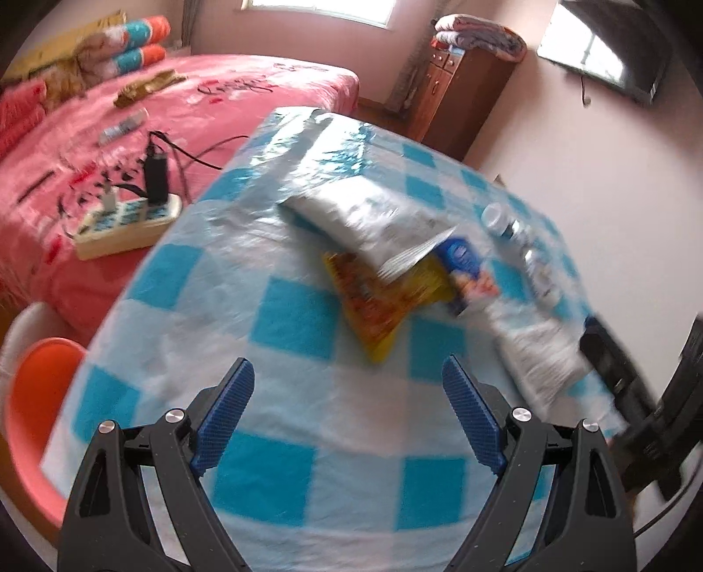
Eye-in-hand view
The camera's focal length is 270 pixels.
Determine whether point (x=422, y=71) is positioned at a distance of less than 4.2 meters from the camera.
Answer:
Yep
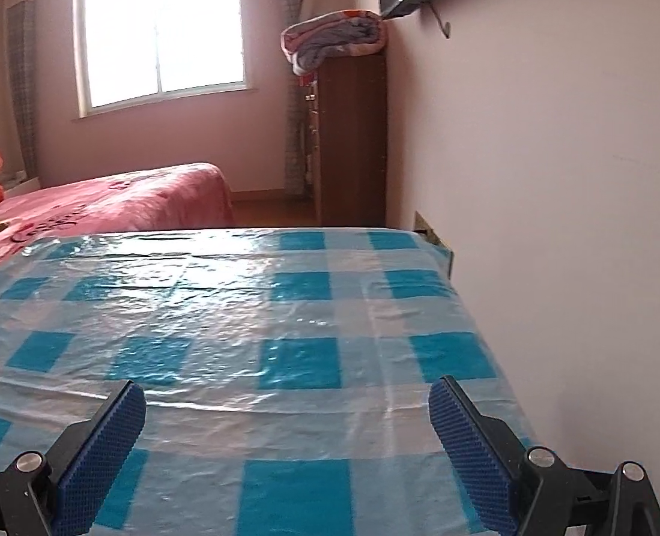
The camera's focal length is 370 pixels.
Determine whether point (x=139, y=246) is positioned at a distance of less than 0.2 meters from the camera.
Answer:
Nope
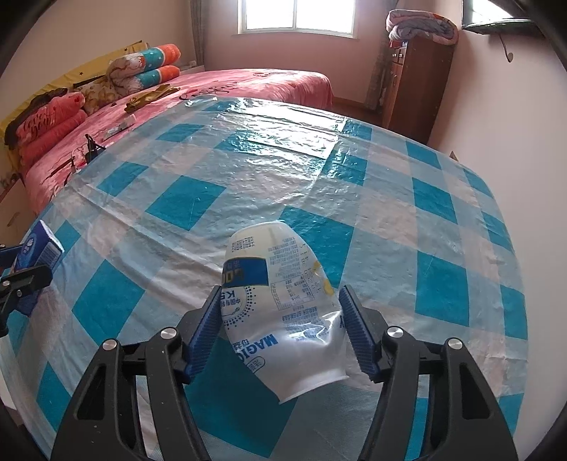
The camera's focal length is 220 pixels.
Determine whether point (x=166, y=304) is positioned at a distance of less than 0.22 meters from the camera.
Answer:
Yep
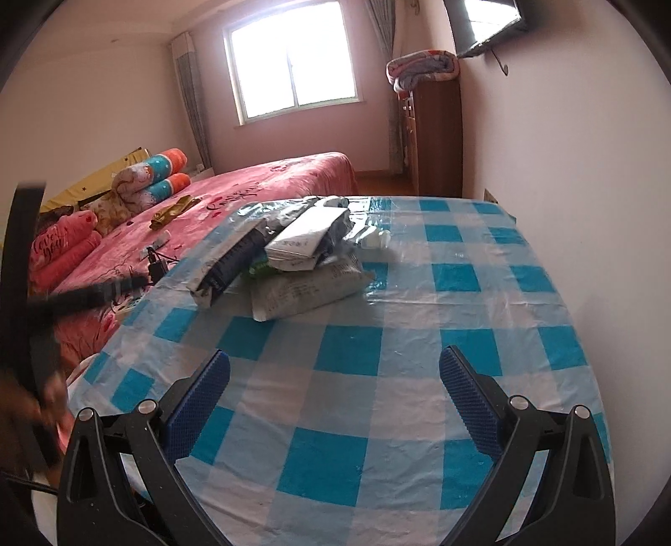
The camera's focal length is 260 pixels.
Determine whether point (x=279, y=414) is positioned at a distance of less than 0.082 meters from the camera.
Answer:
Nope
